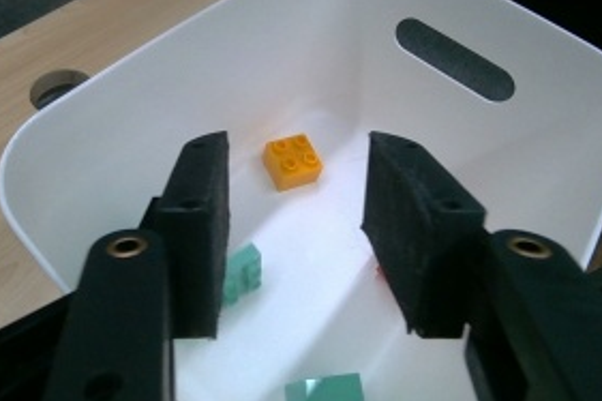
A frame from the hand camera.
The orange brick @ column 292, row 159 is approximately 3.8 cm in width.
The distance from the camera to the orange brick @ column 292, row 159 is 32.4 cm.
